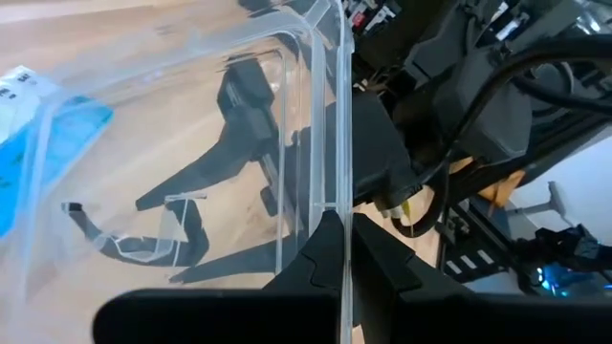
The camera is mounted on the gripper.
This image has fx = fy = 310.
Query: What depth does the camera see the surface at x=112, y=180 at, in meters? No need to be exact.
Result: 0.32 meters
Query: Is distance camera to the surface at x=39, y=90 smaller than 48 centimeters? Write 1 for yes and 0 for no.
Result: 1
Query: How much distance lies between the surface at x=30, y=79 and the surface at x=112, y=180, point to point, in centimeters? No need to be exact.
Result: 14 centimeters
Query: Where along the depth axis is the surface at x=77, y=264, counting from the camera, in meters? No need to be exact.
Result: 0.27 meters
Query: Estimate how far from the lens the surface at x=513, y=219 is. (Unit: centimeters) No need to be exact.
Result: 171 centimeters
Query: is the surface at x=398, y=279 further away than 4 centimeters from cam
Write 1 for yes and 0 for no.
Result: 1
